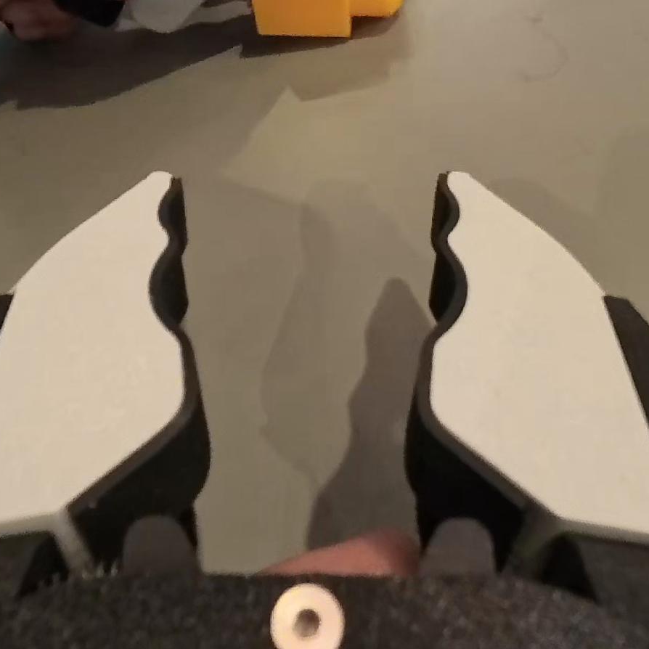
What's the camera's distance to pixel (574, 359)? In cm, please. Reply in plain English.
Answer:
Maybe 8.2 centimeters.
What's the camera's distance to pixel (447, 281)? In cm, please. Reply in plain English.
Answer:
Maybe 10.1 centimeters.
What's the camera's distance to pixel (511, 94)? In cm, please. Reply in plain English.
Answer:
Maybe 19.6 centimeters.
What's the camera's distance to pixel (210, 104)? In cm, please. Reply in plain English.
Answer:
Maybe 23.0 centimeters.
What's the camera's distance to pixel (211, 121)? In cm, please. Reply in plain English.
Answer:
Maybe 22.7 centimeters.
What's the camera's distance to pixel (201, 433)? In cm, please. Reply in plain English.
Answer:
Maybe 7.8 centimeters.
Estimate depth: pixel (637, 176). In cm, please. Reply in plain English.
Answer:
Roughly 17.5 centimeters.
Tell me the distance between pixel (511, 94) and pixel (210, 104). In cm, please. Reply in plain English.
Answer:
Somewhere around 12.0 centimeters.
